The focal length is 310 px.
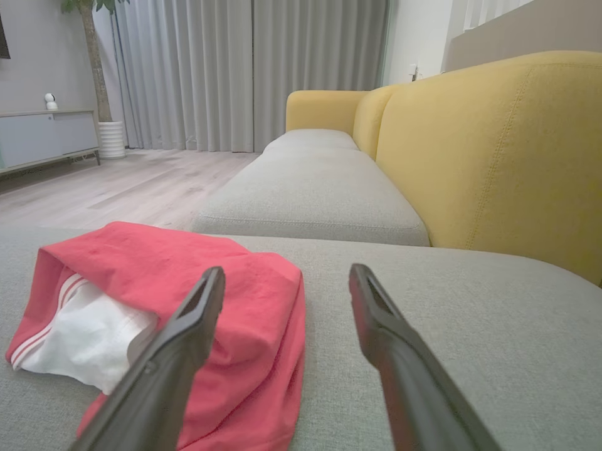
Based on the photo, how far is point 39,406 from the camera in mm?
194

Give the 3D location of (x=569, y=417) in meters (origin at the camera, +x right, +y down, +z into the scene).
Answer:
(0.195, 0.139, 0.216)

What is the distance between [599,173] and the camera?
21.58 inches

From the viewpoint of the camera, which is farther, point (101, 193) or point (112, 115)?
point (112, 115)

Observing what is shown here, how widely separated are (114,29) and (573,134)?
14.456 feet

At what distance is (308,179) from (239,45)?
3.349 metres

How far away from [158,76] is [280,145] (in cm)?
281.7

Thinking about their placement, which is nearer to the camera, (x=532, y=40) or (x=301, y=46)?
(x=532, y=40)

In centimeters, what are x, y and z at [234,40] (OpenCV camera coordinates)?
(-75.7, -208.4, 357.9)

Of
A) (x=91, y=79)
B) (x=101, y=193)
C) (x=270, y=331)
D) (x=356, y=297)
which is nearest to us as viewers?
(x=356, y=297)

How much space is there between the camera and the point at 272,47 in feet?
11.830

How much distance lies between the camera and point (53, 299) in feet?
0.794

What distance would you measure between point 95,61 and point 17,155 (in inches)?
60.56

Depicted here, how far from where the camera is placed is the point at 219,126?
3.916m

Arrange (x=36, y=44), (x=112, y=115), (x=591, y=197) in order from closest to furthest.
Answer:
(x=591, y=197) → (x=36, y=44) → (x=112, y=115)

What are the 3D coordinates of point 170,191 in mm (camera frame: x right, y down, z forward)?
(-915, -241, 2143)

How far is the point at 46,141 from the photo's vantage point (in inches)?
91.61

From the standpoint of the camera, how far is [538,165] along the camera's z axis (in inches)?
21.93

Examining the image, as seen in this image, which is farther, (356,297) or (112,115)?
(112,115)

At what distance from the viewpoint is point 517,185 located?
1.885 feet

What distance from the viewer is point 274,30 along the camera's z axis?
139.59 inches

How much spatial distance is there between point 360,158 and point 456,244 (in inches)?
31.84

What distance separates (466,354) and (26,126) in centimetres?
296.7
